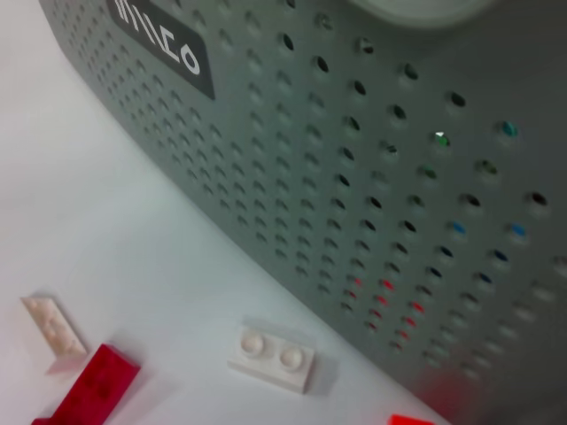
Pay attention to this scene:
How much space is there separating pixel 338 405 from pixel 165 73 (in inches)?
5.22

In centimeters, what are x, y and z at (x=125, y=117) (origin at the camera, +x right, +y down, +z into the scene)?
(-7.3, -4.4, 24.3)

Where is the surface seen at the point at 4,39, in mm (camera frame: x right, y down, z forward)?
(-164, -102, 313)

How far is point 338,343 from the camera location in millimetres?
213

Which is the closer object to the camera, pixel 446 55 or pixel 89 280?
pixel 446 55

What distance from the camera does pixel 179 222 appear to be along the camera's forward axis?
244mm

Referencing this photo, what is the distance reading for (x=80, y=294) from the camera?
0.224 metres

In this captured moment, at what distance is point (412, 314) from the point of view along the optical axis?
15.2cm

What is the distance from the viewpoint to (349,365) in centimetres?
20.9

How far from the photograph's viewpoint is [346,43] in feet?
0.330

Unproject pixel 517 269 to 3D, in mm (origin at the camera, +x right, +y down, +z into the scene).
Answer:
(47, 11, 110)

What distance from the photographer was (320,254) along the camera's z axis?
170 mm

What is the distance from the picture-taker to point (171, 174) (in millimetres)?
237

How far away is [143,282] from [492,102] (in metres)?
0.175

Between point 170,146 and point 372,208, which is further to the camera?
point 170,146

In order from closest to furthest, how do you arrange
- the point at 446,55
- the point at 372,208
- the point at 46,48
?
the point at 446,55
the point at 372,208
the point at 46,48

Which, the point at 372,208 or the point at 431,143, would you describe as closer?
the point at 431,143

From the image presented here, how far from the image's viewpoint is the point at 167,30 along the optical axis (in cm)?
15.1

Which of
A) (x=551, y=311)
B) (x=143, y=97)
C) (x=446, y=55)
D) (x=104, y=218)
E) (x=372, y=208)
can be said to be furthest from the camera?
(x=104, y=218)

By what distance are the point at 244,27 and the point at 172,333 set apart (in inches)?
5.29

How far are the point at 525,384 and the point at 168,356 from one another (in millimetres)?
130

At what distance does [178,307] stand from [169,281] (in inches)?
0.52

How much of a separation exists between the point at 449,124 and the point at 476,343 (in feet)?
0.222
